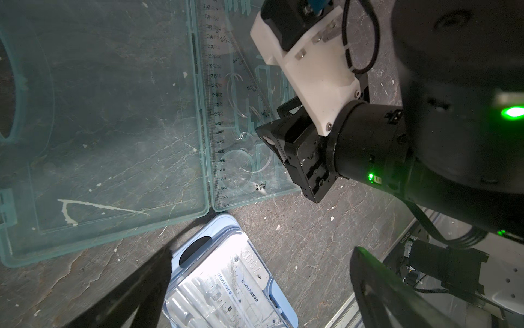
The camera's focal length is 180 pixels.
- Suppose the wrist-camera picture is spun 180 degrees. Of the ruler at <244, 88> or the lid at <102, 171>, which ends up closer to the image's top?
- The lid
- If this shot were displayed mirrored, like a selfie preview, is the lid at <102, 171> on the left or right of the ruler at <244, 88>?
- Right
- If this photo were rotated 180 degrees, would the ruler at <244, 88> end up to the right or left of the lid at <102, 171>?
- Left
